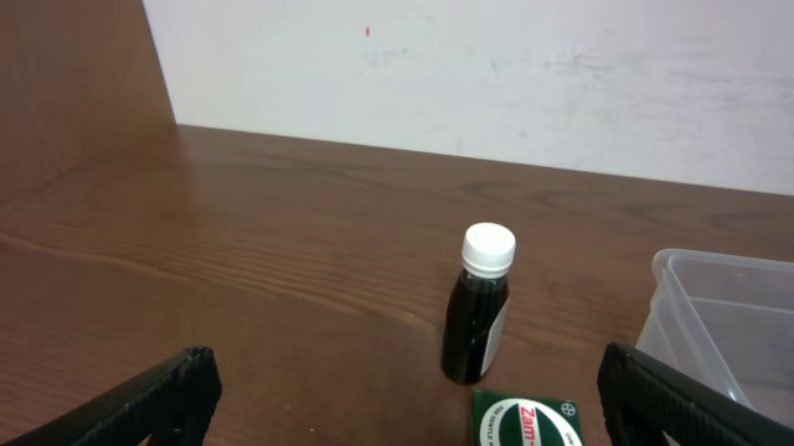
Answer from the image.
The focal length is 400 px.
Question: Based on the image, should the gripper go left or right to approach the white cap at <489, 242>?
(a) right (b) left
Answer: (a) right

Question: Which sideways direction, as seen in the image, moves the gripper away from the green Zam-Buk box at <514, 421>?
(a) right (b) left
Answer: (b) left

Question: In the wrist camera image, which vertical direction is the green Zam-Buk box at <514, 421> from the white cap at <489, 242>? Choose down or up.
(a) up (b) down
Answer: (b) down

Question: To close up the space between the gripper and the dark bottle at <480, 292>, which way should the gripper move sideways?
(a) left (b) right
Answer: (b) right

Question: Please say whether the dark bottle at <480, 292> appears left or right of the container at <746, 363> in the photo.
(a) right (b) left
Answer: (b) left

Question: Measured from the dark bottle at <480, 292>, is the container at <746, 363> up or down in the camera frame?
(a) down (b) up
Answer: (a) down

